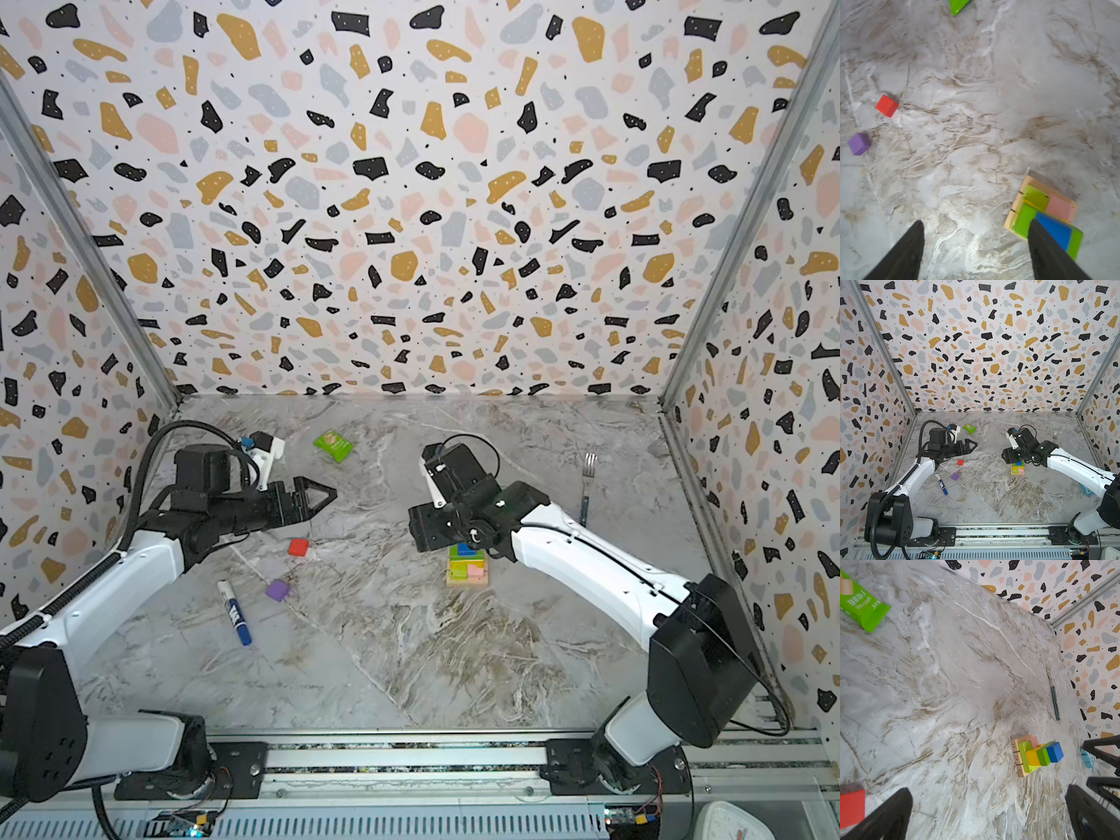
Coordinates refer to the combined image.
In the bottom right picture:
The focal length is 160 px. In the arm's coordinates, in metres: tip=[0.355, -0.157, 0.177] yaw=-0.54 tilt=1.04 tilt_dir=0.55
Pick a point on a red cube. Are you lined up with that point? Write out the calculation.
Red cube: at (844, 811)
Where the gripper would land, going straight down: (910, 788)
Offset right in the picture ≈ -0.065 m
Offset up in the picture ≈ -0.017 m
Picture right, in the arm's axes = (cos(yaw), sin(yaw)) = (cos(-0.54), sin(-0.54)) = (0.858, -0.514)
Picture up, in the arm's axes = (-sin(yaw), cos(yaw)) = (0.514, 0.858)
Move = offset right × picture right + offset up × picture up = -0.065 × (0.858, -0.514) + (-0.017) × (0.514, 0.858) = (-0.065, 0.019) m
New position = tip + move = (0.355, -0.157) + (-0.065, 0.019) = (0.290, -0.138) m
Length of the move = √((-0.065)² + 0.019²) = 0.068 m
Lined up (within 0.02 m)? 0.068 ≥ 0.02, so no
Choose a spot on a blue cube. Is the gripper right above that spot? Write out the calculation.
Blue cube: at (1055, 752)
Where the gripper would land, going straight down: (910, 788)
Offset right in the picture ≈ 0.229 m
Offset up in the picture ≈ 0.054 m
Picture right, in the arm's axes = (cos(yaw), sin(yaw)) = (cos(-0.54), sin(-0.54)) = (0.858, -0.514)
Picture up, in the arm's axes = (-sin(yaw), cos(yaw)) = (0.514, 0.858)
Move = offset right × picture right + offset up × picture up = 0.229 × (0.858, -0.514) + 0.054 × (0.514, 0.858) = (0.224, -0.071) m
New position = tip + move = (0.355, -0.157) + (0.224, -0.071) = (0.579, -0.228) m
Length of the move = √(0.224² + (-0.071)²) = 0.235 m
Lined up (within 0.02 m)? 0.235 ≥ 0.02, so no
